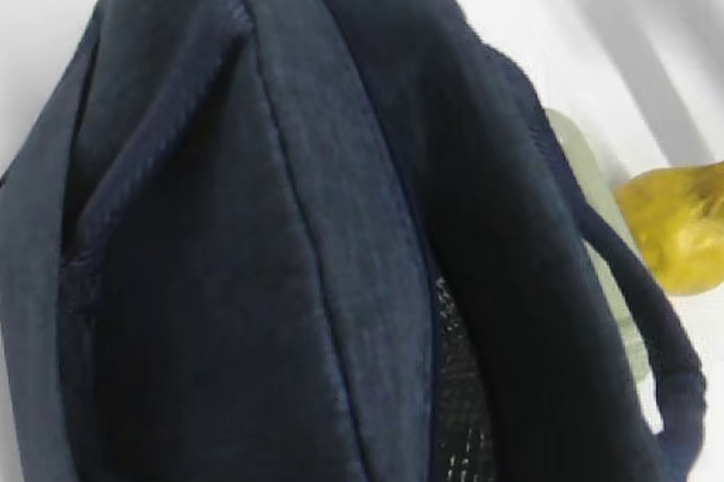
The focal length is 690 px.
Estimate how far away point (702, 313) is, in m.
0.442
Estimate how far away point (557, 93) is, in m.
0.456
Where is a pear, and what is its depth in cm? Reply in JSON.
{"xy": [692, 231], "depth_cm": 35.5}
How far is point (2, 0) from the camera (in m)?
0.351
